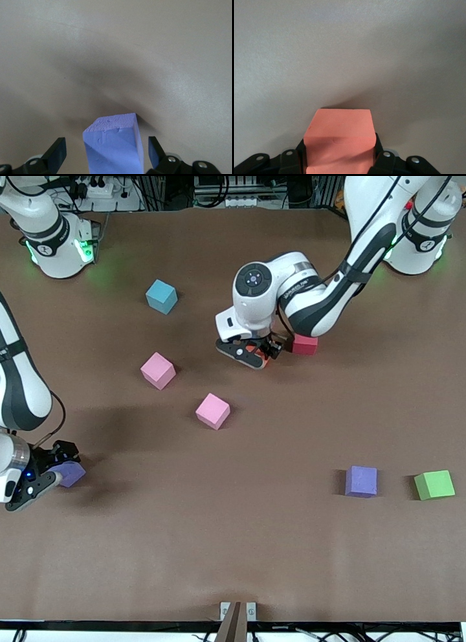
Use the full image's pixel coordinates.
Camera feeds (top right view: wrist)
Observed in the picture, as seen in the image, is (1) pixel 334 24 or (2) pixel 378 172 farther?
(1) pixel 334 24

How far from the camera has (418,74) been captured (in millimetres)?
168

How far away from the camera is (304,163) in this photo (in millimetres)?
124

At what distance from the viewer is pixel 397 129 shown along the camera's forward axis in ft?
0.605

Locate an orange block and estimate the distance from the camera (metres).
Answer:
(339, 142), 0.119 metres

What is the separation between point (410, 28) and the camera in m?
0.156

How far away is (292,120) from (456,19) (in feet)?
0.707

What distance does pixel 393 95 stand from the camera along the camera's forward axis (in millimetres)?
174

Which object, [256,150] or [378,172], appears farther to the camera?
[256,150]

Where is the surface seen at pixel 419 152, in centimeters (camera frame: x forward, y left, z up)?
(19.2, -9.0, -8.5)

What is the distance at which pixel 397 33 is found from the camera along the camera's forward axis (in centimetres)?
15.8

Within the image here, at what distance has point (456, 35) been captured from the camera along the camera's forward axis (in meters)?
0.157

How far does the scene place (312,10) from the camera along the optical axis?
15.5cm

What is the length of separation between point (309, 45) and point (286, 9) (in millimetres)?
42

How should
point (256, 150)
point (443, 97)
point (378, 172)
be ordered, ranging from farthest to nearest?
1. point (256, 150)
2. point (443, 97)
3. point (378, 172)

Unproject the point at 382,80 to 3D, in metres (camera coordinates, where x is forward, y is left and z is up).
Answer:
(0.170, -0.037, 0.007)

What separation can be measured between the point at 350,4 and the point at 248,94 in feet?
0.509

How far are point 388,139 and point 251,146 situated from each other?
178 mm
